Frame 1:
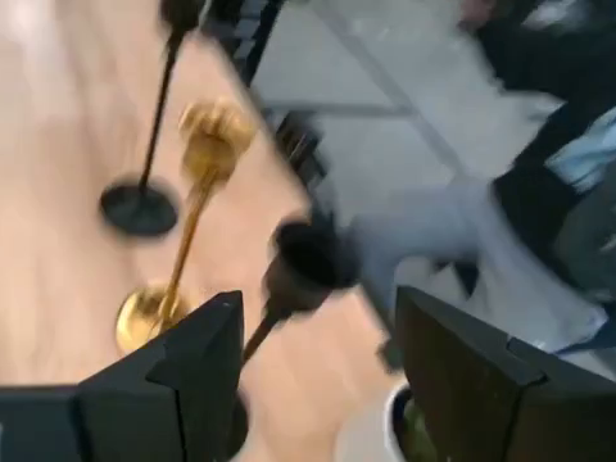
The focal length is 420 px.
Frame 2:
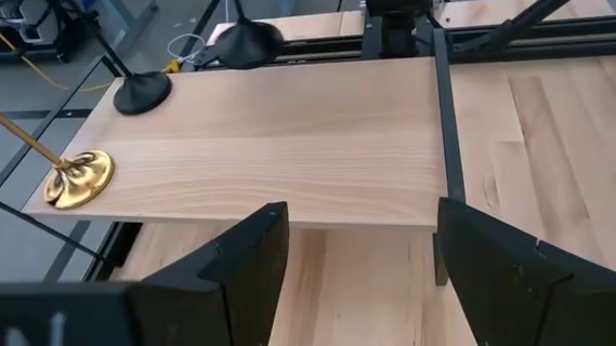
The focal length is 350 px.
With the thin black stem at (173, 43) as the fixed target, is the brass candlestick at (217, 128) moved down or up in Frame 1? up
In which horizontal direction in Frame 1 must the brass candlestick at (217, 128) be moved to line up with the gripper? right
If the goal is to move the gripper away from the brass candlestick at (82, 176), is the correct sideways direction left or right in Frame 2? right
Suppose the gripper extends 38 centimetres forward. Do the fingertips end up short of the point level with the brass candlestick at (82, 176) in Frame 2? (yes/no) No.
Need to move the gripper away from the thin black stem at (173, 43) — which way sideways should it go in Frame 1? right
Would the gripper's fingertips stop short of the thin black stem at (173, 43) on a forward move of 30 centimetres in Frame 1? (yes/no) No.
